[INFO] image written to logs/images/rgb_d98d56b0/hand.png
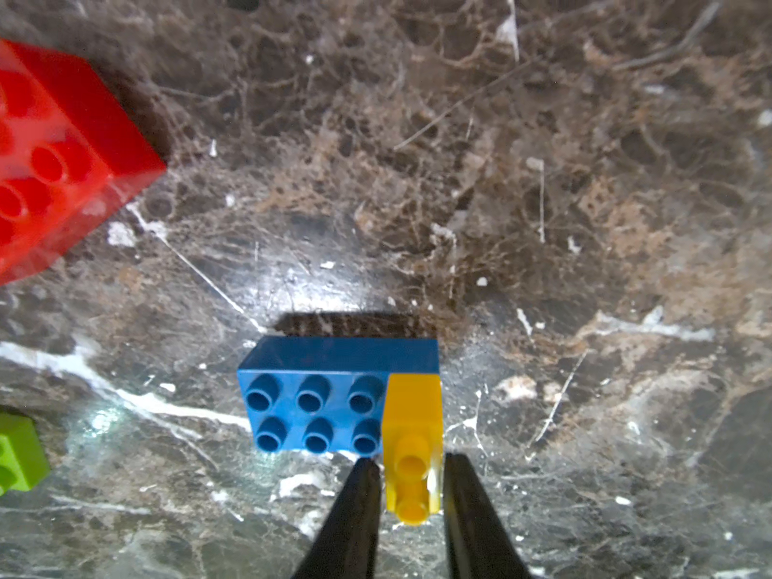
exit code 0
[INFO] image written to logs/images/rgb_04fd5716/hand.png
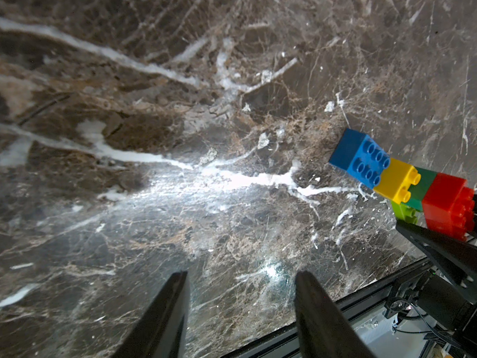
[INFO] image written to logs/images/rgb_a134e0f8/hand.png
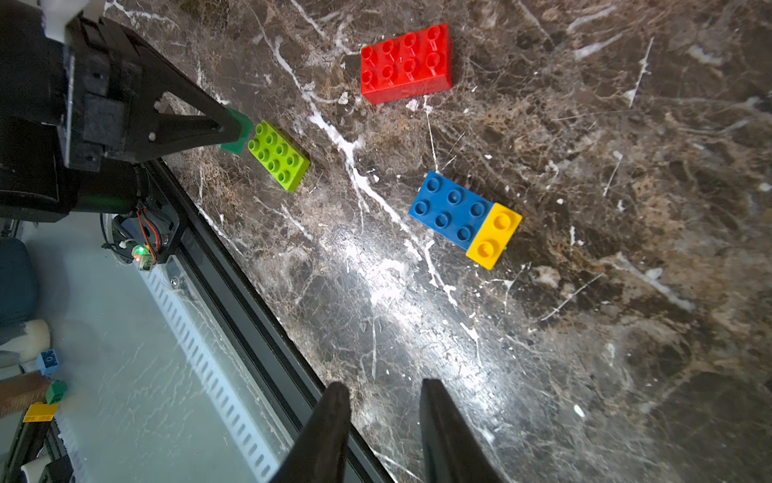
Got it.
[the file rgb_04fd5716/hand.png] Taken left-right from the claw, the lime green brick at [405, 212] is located 163 millimetres right.
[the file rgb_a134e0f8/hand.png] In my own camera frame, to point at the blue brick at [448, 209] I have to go up.
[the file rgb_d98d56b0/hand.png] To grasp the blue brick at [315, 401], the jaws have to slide left.
